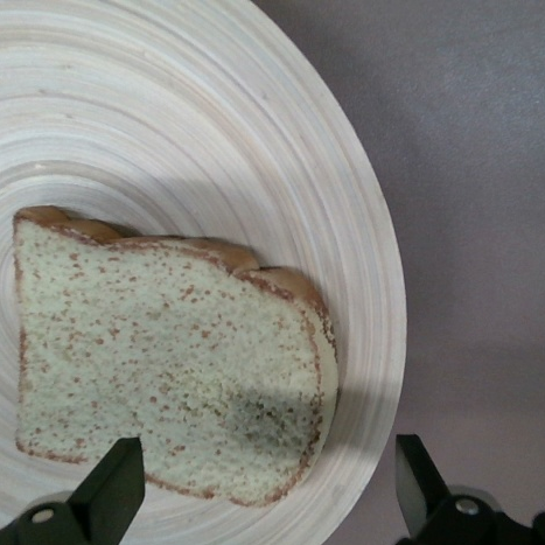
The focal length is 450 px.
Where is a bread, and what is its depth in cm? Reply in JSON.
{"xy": [156, 350], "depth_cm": 18.6}
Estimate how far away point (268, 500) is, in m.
0.185
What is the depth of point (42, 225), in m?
0.184
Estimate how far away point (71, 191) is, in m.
0.195
